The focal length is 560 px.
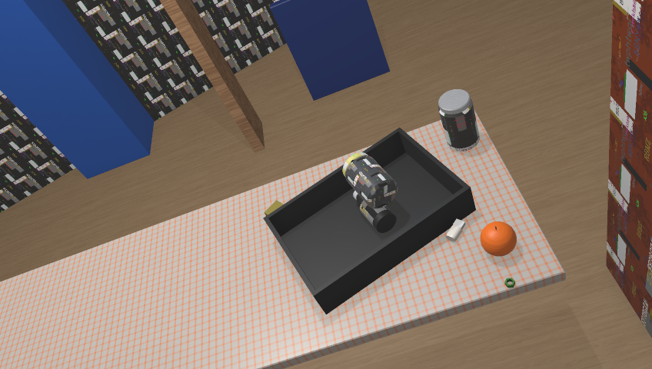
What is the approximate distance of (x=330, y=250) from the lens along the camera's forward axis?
48.10 inches

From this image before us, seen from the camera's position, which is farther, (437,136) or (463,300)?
(437,136)

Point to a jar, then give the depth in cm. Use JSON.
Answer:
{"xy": [370, 180], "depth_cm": 114.9}

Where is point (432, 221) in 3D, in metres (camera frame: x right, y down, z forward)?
(0.214, 0.073, 1.114)

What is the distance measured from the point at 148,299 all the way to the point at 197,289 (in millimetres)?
134

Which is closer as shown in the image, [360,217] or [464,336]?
[360,217]

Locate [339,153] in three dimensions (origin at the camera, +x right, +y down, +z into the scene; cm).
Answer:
(6.9, -15.9, 283.6)

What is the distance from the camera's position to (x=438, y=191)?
122.7 centimetres

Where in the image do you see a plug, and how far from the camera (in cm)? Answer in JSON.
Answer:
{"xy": [455, 231], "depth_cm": 112.5}

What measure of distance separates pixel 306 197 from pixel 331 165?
0.17 metres

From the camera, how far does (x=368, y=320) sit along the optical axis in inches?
42.51

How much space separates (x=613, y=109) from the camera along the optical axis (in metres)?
1.43

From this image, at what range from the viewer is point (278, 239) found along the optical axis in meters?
1.20

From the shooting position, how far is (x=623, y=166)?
58.80 inches

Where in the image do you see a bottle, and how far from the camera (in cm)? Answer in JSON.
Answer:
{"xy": [376, 216], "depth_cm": 117.8}

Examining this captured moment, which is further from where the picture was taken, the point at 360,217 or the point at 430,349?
the point at 430,349

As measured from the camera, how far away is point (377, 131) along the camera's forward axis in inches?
111.98

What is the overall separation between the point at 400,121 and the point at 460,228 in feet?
5.76

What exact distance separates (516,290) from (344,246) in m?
0.37

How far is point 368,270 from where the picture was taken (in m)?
1.11
